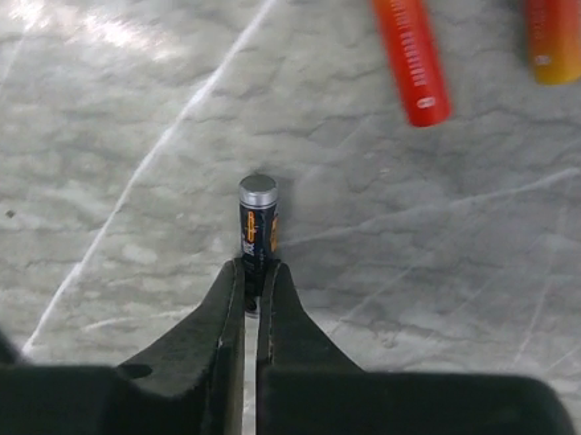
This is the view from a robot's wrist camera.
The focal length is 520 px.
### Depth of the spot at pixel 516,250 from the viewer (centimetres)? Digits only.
14.5

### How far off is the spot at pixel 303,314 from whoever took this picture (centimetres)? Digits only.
10.2

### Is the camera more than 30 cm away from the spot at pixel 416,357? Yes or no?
no

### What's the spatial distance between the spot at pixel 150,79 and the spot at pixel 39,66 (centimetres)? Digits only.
2.7

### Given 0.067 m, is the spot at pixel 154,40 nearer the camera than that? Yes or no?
no

